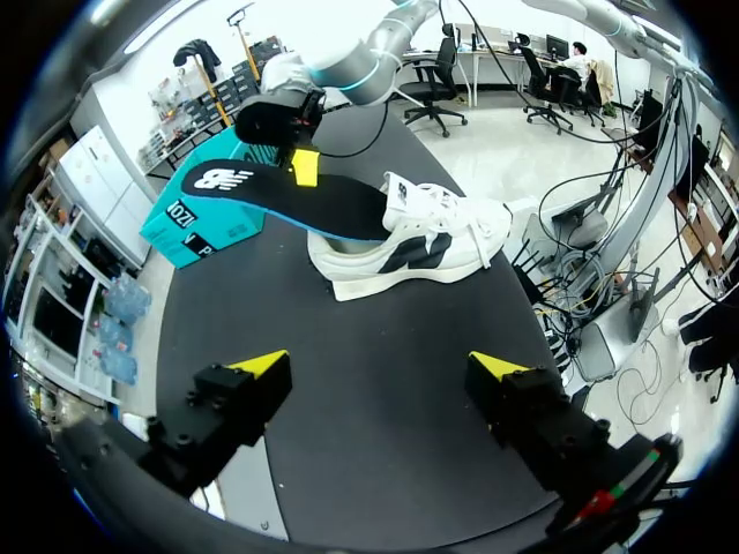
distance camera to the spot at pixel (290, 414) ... 26.4 cm
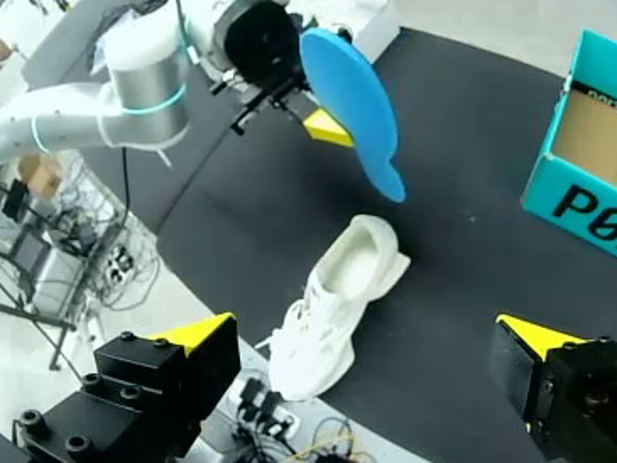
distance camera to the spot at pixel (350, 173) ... 60.1 cm
